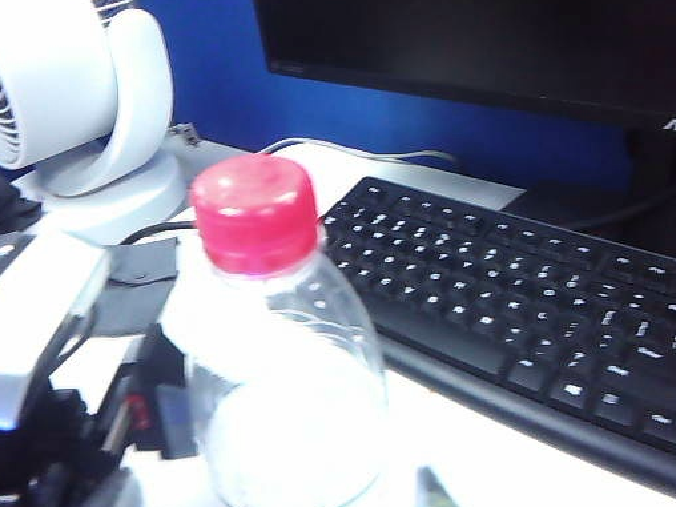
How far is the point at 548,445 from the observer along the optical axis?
0.335m

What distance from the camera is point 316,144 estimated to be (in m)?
0.657

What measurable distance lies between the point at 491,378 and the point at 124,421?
0.210m

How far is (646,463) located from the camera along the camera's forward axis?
12.05 inches

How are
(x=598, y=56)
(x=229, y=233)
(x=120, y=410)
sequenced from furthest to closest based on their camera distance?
(x=598, y=56) → (x=120, y=410) → (x=229, y=233)

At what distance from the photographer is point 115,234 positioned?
57.8cm

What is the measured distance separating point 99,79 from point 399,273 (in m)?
0.315

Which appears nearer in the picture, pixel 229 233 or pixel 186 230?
pixel 229 233

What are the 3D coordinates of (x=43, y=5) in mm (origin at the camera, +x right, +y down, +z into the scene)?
(-236, -198, 478)

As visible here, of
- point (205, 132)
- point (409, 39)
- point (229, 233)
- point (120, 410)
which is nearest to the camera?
point (229, 233)

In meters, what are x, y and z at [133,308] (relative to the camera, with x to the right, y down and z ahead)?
(-0.154, 0.041, 0.456)

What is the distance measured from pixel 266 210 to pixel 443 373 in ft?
0.797

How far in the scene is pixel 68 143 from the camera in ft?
1.804

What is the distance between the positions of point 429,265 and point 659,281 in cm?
14.2

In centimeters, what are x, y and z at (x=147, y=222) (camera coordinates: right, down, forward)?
(-19.0, -3.1, 60.1)

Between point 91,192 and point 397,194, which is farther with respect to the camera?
point 91,192

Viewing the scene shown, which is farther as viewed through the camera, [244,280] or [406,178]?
[406,178]

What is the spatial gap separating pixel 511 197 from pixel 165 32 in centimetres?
44.9

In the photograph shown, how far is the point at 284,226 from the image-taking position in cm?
15.6

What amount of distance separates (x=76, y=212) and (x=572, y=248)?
0.454 metres

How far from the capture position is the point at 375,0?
381 millimetres

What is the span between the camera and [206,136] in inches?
30.53

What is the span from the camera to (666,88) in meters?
0.313
